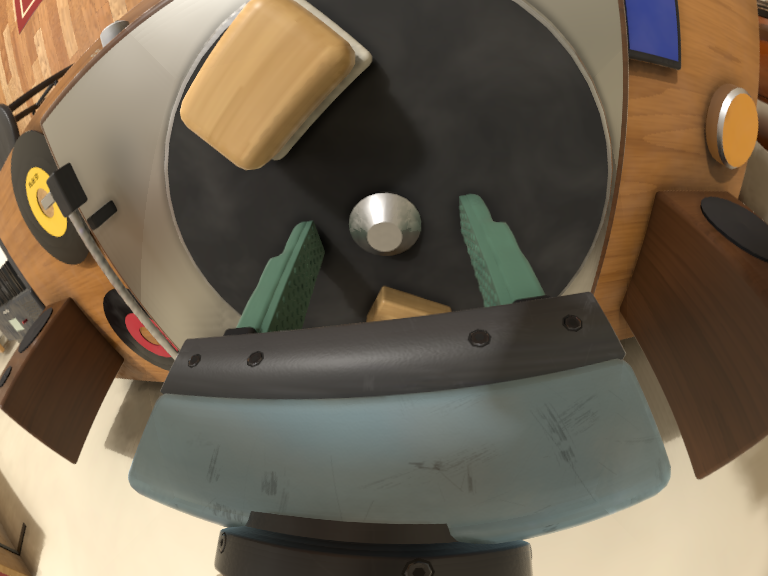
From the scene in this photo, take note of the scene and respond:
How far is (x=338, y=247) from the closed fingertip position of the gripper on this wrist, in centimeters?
2.9

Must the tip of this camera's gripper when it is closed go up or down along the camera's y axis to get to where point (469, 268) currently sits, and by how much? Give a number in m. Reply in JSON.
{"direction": "down", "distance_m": 0.021}

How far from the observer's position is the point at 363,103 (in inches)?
4.36

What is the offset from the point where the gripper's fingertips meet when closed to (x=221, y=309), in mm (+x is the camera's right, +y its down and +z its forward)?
(-127, 48, 65)

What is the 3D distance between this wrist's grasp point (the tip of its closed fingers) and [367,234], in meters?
0.016

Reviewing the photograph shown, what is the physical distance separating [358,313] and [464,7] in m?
0.171

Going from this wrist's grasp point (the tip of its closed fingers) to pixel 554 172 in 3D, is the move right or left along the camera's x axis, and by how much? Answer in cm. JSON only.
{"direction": "right", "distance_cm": 7.9}

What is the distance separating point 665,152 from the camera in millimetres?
163

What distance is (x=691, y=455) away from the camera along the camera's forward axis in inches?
5.43

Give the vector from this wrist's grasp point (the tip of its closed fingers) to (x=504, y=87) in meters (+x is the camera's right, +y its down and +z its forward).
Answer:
(0.048, -0.051, -0.047)

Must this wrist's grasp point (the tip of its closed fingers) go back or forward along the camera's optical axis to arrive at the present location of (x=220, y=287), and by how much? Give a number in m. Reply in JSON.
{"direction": "forward", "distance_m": 0.030}

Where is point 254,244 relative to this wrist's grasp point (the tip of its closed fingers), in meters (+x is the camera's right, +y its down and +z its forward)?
(-0.073, 0.007, 0.008)

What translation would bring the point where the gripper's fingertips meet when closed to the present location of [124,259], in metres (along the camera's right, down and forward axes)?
(-0.207, 0.009, 0.034)

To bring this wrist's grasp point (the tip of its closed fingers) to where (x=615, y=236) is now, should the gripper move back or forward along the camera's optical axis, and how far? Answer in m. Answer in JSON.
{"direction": "forward", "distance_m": 0.073}

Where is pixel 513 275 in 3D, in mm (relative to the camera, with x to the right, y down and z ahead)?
(39, -4, 89)

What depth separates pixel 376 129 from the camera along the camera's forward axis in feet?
0.388

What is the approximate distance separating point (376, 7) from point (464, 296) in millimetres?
155

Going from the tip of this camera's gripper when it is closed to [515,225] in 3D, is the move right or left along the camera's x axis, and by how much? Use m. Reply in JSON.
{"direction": "right", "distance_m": 0.065}

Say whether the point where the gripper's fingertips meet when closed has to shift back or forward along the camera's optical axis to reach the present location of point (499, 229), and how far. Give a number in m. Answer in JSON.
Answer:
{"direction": "back", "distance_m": 0.041}

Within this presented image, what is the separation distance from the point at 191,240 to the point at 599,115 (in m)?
0.225
